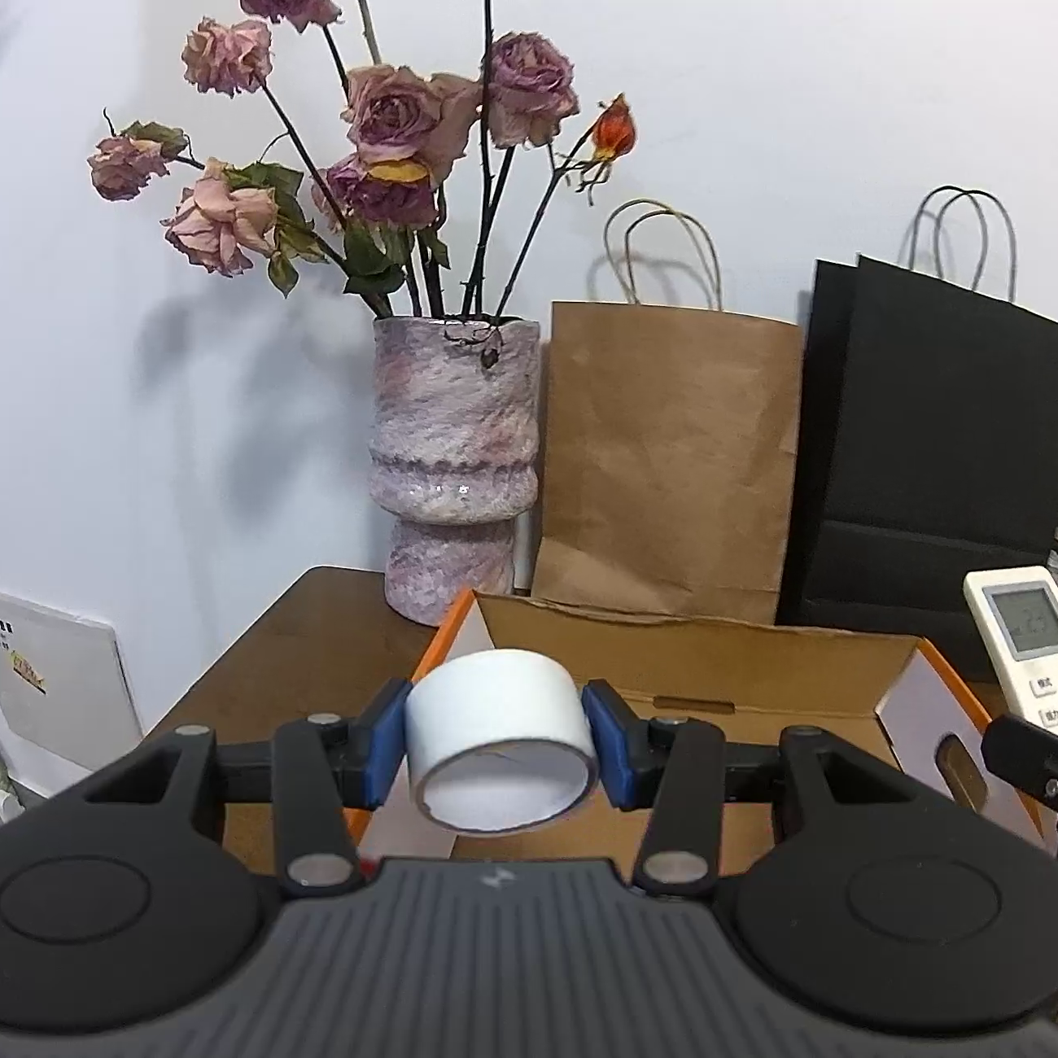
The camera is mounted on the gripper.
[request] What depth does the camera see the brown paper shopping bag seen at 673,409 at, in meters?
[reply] 0.447 m
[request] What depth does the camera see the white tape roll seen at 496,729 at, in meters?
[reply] 0.115 m
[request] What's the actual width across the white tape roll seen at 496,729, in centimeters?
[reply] 3.8 cm
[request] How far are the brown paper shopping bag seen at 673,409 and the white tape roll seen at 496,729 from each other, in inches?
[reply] 15.2 in
